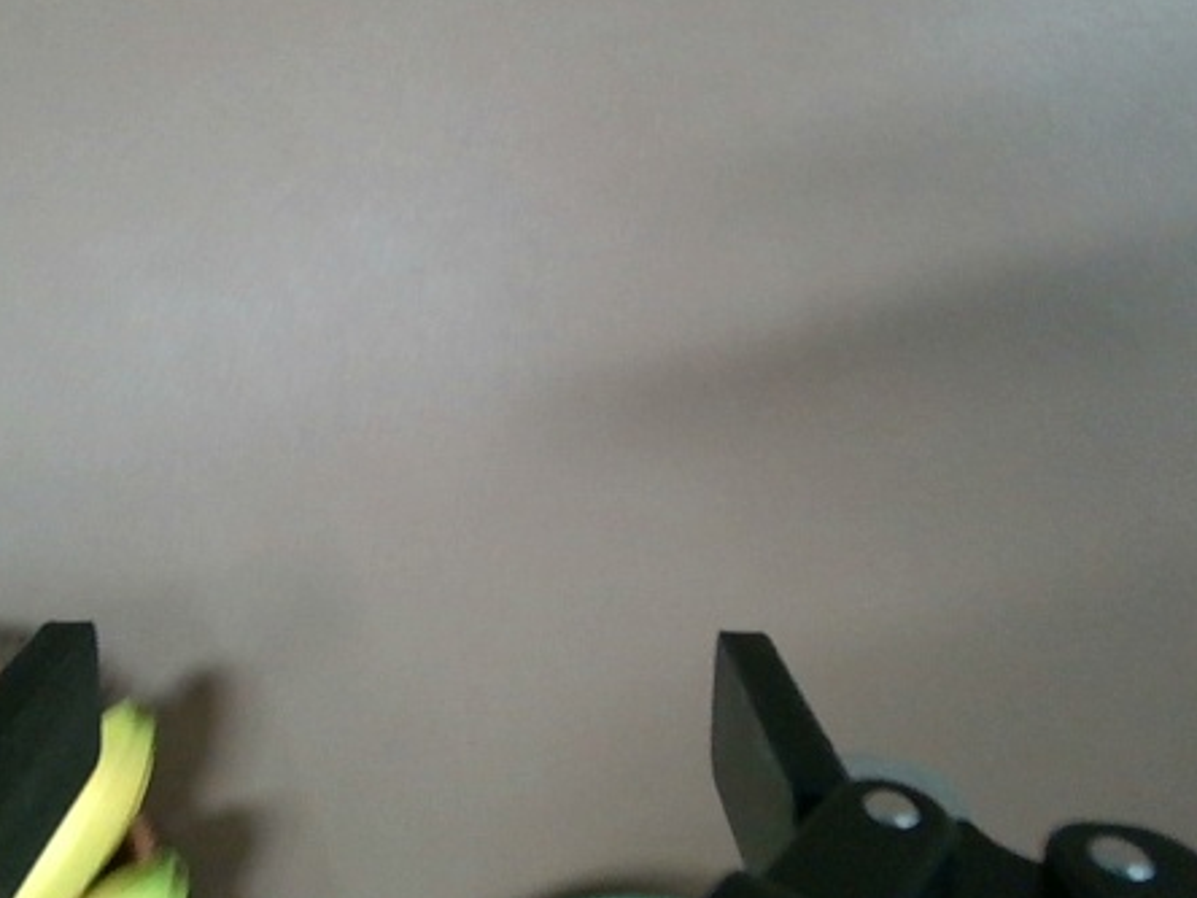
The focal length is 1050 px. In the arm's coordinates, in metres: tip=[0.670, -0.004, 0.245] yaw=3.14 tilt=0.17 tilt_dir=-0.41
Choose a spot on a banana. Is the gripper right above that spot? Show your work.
Banana: at (84, 840)
Going straight down, the gripper lands at: (550, 440)
Offset right in the image: about -0.168 m
Offset up in the image: about -0.137 m
Image right, in the arm's axes = (cos(yaw), sin(yaw)) = (cos(3.14), sin(3.14)) = (-1.000, 0.002)
Image up, in the arm's axes = (-sin(yaw), cos(yaw)) = (-0.002, -1.000)
Move = offset right * image right + offset up * image up = -0.168 * (-1.000, 0.002) + (-0.137) * (-0.002, -1.000) = (0.168, 0.137) m
New position = tip + move = (0.670, -0.004) + (0.168, 0.137) = (0.838, 0.133) m
Distance to move = sqrt(0.168^2 + 0.137^2) = 0.217 m
Lined up (within 0.02 m)? 0.217 >= 0.02, so no
